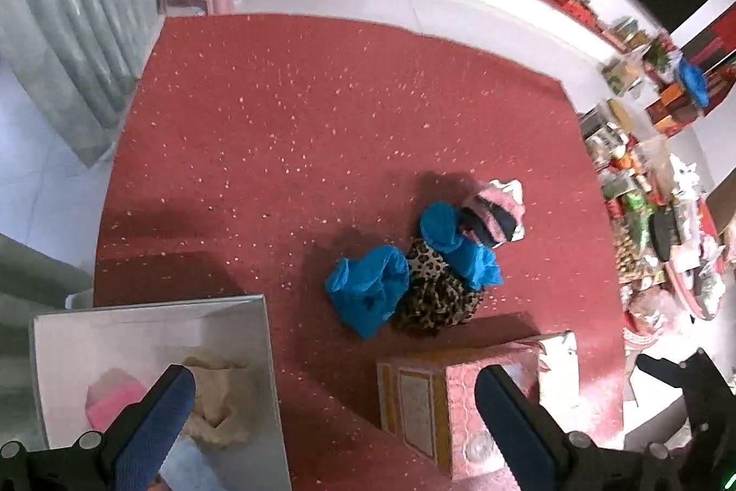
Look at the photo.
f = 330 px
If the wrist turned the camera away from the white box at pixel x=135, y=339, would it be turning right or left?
Right.

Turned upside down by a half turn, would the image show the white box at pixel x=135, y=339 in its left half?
No.

